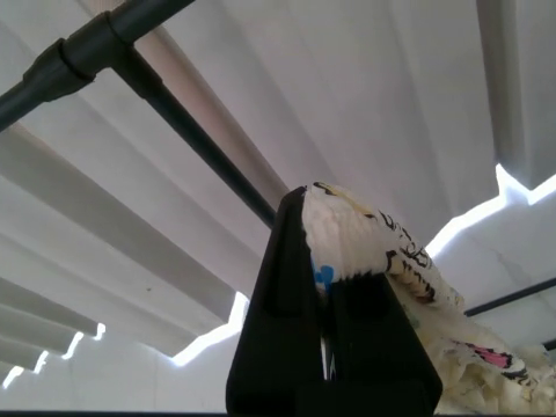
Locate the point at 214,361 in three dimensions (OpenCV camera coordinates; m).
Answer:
(-0.228, 0.556, 1.356)

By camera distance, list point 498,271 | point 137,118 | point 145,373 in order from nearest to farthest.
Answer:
point 137,118 < point 498,271 < point 145,373

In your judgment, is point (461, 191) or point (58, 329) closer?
point (461, 191)

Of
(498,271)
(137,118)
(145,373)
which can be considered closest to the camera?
(137,118)

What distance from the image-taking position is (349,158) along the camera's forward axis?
0.939 m

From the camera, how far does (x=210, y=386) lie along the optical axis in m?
1.317

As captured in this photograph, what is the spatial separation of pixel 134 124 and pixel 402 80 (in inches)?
22.48

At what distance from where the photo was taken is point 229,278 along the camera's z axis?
49.10 inches

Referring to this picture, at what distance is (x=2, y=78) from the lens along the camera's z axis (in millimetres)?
670

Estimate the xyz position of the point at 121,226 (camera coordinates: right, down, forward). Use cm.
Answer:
(-41.6, 4.8, 99.5)

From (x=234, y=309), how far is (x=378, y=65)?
0.963 metres

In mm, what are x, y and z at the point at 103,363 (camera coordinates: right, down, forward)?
(-737, 655, 1578)

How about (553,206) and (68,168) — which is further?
(553,206)

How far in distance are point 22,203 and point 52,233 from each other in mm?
109

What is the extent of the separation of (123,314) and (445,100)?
3.690ft

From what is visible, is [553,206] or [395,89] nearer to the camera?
[395,89]

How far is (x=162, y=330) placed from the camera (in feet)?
4.366

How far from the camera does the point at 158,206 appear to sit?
0.965 m

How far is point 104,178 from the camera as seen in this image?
0.872m

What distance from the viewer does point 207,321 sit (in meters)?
1.347

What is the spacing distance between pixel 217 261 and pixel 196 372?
492 mm

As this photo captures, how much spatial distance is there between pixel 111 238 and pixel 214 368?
2.098ft

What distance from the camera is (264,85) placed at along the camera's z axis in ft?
2.528
